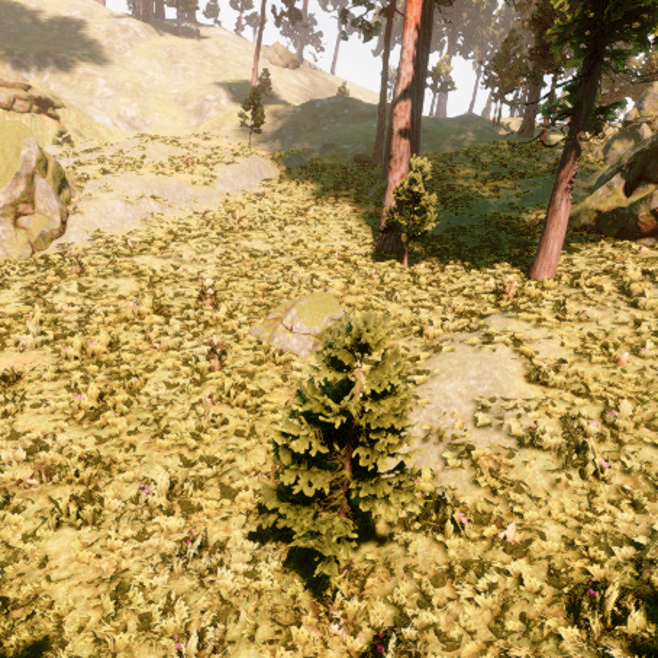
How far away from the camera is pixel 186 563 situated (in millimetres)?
6094

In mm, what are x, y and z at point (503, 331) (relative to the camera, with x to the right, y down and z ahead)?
(3812, 48, 9650)

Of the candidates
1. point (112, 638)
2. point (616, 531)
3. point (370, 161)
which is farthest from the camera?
point (370, 161)

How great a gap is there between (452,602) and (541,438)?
3.05m

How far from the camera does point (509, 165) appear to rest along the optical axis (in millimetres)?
28832

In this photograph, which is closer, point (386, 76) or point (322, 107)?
point (386, 76)

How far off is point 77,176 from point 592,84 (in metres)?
21.4

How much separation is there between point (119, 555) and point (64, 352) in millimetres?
5718

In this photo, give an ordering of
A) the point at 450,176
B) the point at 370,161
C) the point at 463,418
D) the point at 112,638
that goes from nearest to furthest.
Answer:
the point at 112,638 → the point at 463,418 → the point at 450,176 → the point at 370,161

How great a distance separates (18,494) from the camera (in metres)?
7.26

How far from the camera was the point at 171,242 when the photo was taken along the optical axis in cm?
1714

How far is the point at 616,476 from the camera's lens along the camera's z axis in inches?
253

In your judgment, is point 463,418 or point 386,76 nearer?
point 463,418

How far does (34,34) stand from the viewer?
189 feet

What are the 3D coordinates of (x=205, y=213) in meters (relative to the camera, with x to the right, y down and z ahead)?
(-5.30, -5.07, 21.32)

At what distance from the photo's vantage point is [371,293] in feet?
45.2

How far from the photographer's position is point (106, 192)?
20.0 m

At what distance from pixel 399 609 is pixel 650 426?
16.4 feet

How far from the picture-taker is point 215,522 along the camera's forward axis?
21.8ft

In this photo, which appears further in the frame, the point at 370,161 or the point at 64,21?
the point at 64,21

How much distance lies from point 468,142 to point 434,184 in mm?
13354

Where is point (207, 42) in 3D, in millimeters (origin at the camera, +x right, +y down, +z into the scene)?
(-16318, -39867, 67786)

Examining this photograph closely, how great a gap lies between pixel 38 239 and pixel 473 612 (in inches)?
724
